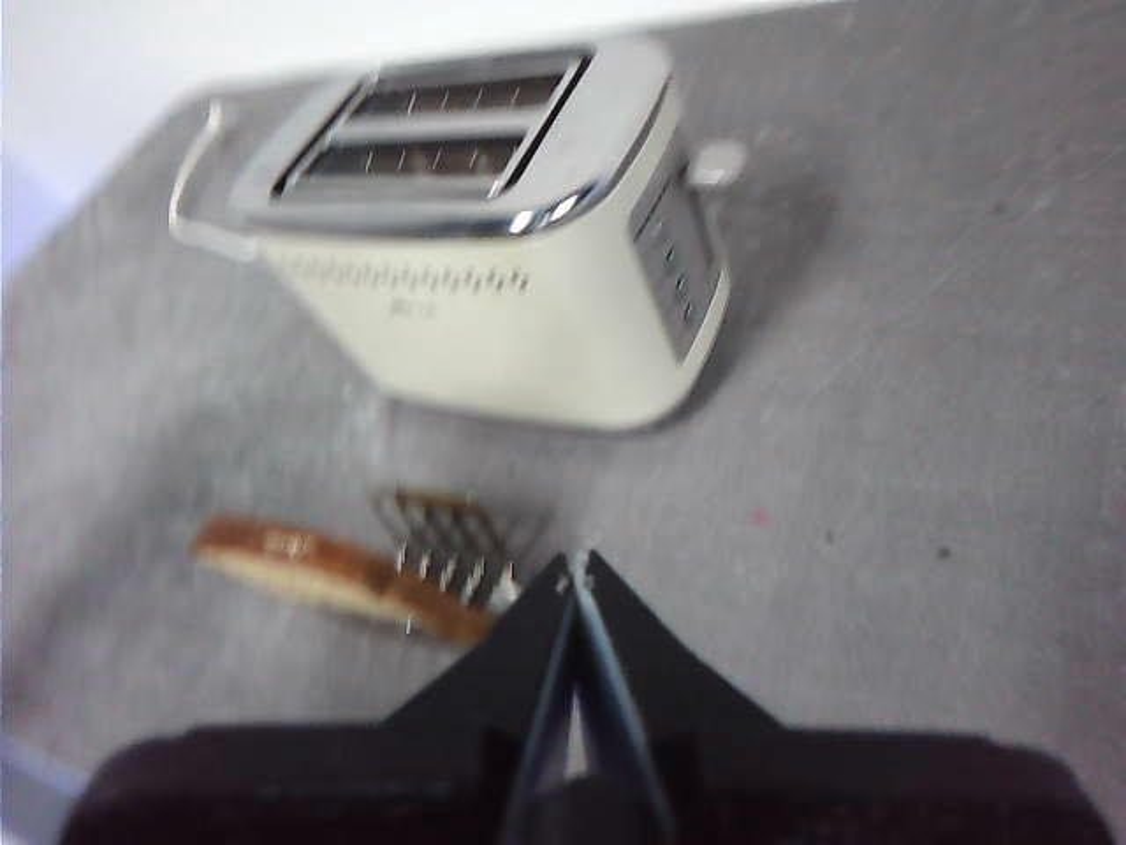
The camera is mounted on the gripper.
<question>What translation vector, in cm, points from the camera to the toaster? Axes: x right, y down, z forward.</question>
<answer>-3.9, -8.8, 35.9</answer>
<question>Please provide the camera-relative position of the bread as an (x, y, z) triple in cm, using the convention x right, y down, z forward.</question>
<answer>-11.3, 6.0, 32.9</answer>
